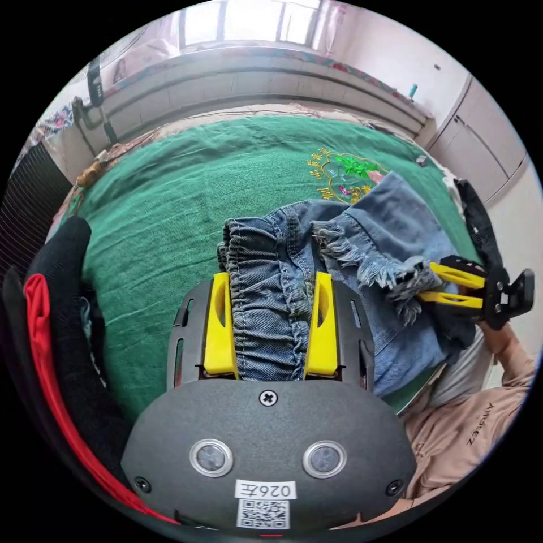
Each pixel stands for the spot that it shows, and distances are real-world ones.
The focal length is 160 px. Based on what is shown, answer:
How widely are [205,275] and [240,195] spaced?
6.03 inches

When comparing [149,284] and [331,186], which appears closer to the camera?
[149,284]

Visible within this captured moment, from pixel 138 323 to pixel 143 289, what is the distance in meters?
0.05

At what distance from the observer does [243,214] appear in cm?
24.5

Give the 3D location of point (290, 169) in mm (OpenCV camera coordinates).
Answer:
(36, -230, 297)

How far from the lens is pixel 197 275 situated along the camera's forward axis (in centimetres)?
21.4

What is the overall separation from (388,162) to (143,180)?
2.427 ft

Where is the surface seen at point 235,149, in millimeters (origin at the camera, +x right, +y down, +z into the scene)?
(-96, -317, 314)

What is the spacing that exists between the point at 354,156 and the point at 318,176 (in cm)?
20.4

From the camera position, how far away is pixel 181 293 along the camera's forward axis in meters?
0.20

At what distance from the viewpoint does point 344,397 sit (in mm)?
45

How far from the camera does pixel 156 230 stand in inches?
9.01

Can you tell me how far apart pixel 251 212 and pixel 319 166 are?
0.740ft

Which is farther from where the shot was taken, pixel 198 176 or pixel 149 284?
pixel 198 176

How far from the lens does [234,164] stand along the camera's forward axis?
296mm

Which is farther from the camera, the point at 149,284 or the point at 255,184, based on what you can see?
the point at 255,184

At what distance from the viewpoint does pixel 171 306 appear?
0.20 meters

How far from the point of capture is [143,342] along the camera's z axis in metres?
0.18

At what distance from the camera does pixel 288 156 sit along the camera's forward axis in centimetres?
31.8

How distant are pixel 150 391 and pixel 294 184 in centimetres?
44.3

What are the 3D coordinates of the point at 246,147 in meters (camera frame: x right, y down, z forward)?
(-0.068, -0.325, 0.319)
